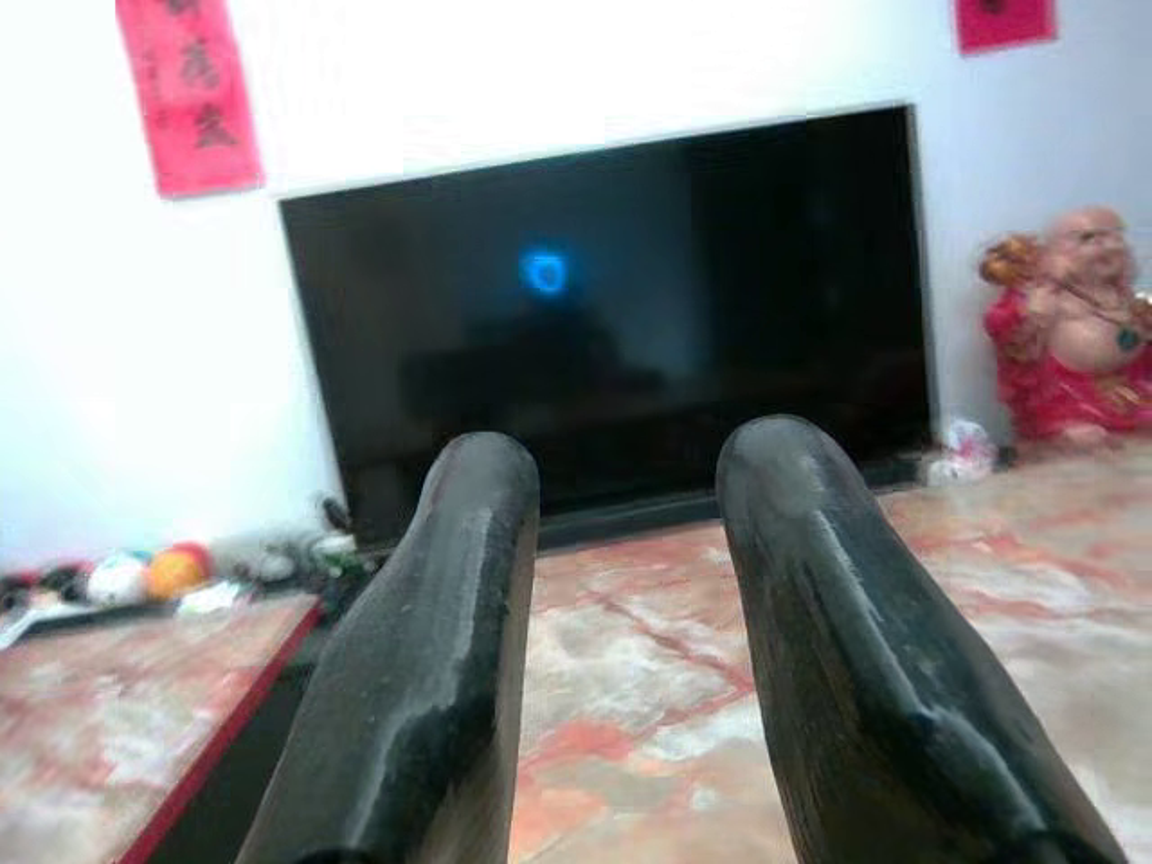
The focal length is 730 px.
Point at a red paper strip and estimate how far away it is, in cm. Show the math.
Pixel: (188, 89)
Edge pixels: (138, 105), (244, 81)
Size in pixels = √((244 - 138)² + (105 - 81)²) = 109 px
Physical size ≈ 18.6 cm
Depth = focal length × physical size / size in pixels = 730 × 18.6 / 109 = 124.6 cm
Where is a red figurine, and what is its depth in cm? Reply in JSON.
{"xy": [1077, 324], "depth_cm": 123.2}
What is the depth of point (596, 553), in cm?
84.9
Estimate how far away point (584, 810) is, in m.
0.418
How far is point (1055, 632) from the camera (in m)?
0.537
